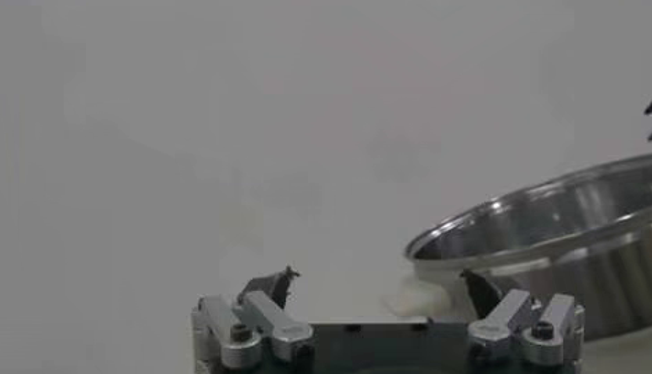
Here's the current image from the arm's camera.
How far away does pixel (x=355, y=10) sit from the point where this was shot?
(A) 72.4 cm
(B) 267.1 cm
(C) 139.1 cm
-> (A) 72.4 cm
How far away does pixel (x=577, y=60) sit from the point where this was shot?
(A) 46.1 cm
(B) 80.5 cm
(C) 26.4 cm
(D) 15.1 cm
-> (B) 80.5 cm
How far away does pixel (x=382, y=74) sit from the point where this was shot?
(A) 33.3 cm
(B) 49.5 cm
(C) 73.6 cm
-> (C) 73.6 cm
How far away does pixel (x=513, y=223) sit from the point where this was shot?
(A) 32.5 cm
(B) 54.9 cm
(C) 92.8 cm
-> (B) 54.9 cm
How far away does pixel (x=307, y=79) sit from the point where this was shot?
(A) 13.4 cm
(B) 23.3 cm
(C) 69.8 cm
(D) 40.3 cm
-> (C) 69.8 cm
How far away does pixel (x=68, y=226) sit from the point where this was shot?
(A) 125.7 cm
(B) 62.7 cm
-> (B) 62.7 cm
